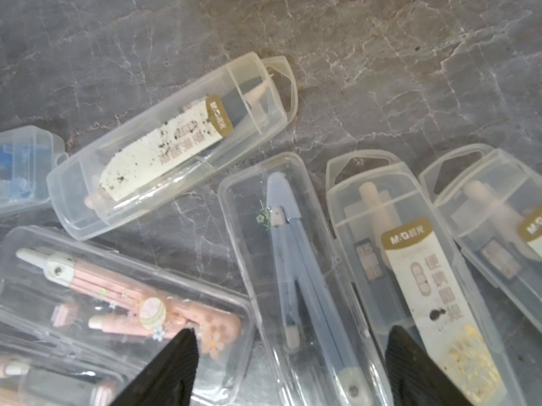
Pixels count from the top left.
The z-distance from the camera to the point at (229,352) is 5.3 inches.
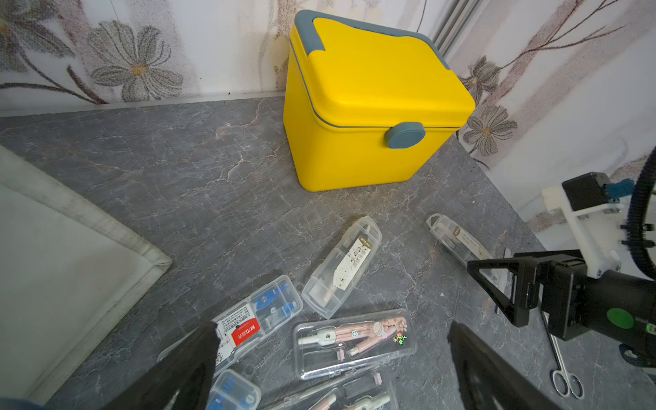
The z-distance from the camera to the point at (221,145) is 12.3 inches.
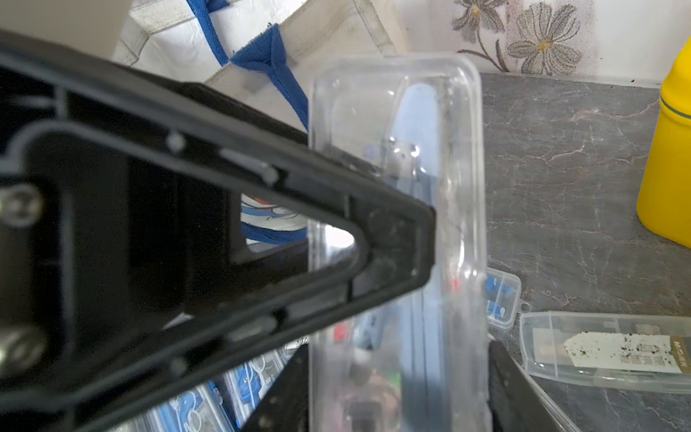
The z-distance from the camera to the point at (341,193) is 2.6 inches.
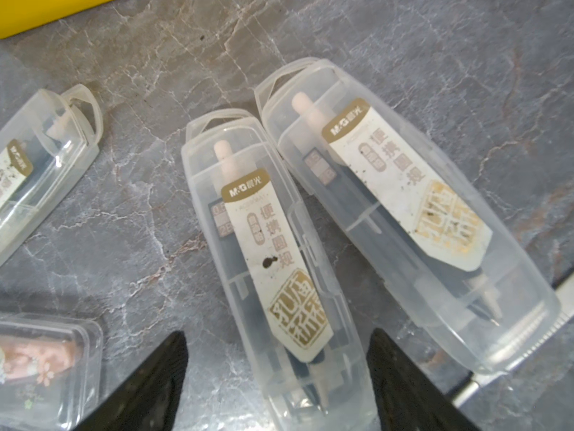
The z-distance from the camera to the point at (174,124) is 5.0 inches.
